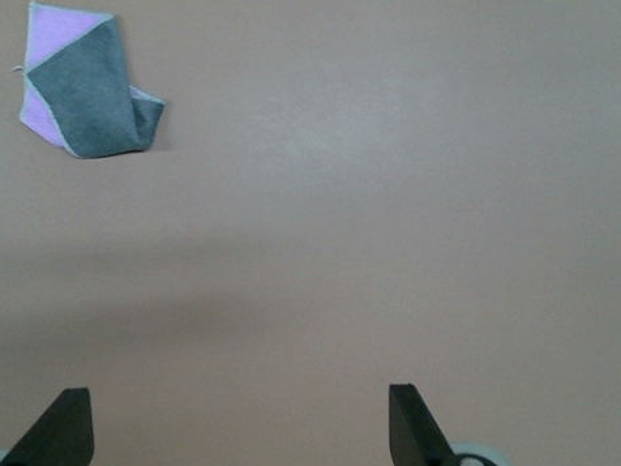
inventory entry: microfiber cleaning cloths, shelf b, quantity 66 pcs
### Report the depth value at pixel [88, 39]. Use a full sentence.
The distance from the camera to pixel [88, 39] is 57.8cm.

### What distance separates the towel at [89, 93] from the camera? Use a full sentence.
The distance between the lens and the towel at [89, 93] is 58.3cm.

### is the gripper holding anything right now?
no, there's nothing between its fingers.

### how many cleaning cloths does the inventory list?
it lists 66 pcs.

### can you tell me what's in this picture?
a folded purple and dark teal cloth lies on a plain greyish-brown surface, with two dark gripper fingers poking in at the bottom edge.

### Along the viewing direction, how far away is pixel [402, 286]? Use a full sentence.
Along the camera's viewing axis, pixel [402, 286] is 65.6cm out.

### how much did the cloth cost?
i can't tell its price from the photo.

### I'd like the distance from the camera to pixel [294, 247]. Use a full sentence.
Pixel [294, 247] has a depth from the camera of 63.5cm.

